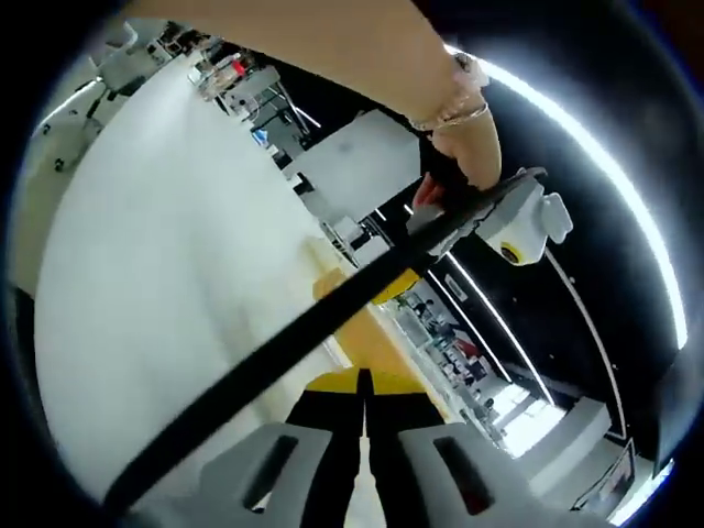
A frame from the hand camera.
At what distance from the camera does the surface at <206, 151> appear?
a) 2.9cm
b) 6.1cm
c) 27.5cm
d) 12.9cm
c
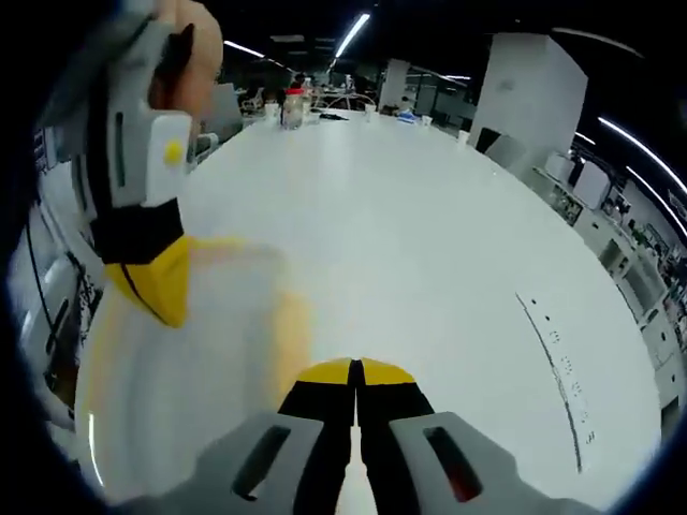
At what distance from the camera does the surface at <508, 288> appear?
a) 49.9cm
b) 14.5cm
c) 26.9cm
c
